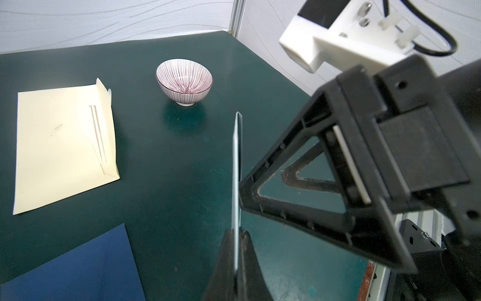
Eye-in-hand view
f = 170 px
Q: If each half of the frame held a separate inventory, which half's inventory, left or right, would be missing the envelope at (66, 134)?
A: Right.
Q: To push the envelope aside, should the gripper travel along the right or left part of the frame?
A: Left.
